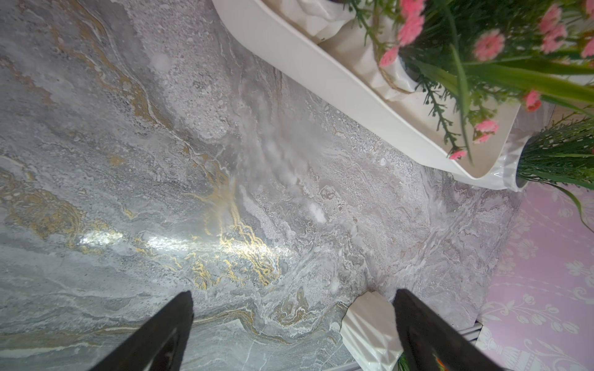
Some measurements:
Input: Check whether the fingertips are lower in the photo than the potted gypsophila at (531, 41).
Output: Yes.
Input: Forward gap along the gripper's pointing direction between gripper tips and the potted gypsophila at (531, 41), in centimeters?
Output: 5 centimeters ahead.
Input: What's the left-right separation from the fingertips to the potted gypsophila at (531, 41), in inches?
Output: About 4 inches right, I think.
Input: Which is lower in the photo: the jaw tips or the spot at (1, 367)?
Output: The spot at (1, 367) is lower in the photo.
